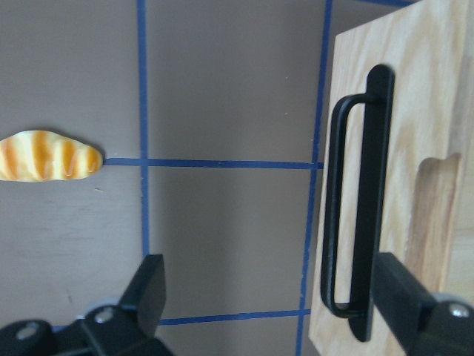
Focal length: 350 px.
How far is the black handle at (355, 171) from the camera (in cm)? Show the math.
Physical span ≈ 19.5 cm
Edges: (342, 316), (363, 93)
Span in pixels = √((363 - 342)² + (316 - 93)²) = 224 px
Distance from the camera = focal length × physical span / span in pixels = 350 × 19.5 / 224 = 30.5 cm
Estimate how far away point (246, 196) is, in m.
0.498
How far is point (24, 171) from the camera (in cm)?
40.4
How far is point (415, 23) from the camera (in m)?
0.263
